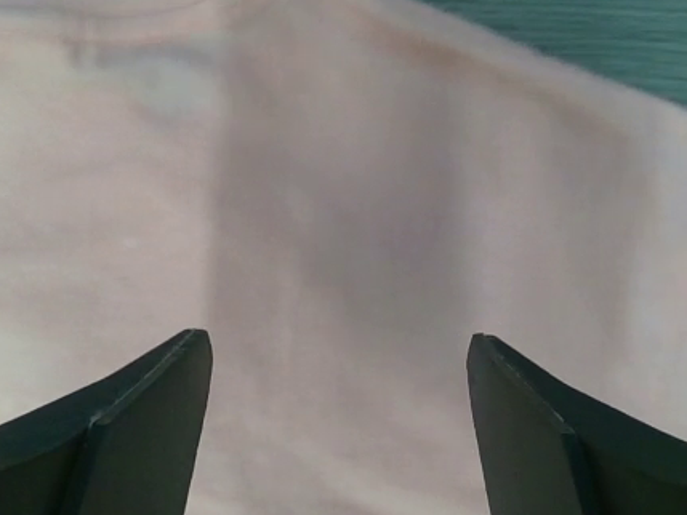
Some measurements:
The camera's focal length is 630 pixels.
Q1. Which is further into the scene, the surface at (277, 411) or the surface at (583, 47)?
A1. surface at (277, 411)

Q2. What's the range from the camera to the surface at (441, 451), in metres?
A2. 0.20

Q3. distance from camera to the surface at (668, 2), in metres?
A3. 0.17

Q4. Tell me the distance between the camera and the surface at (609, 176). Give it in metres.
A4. 0.18

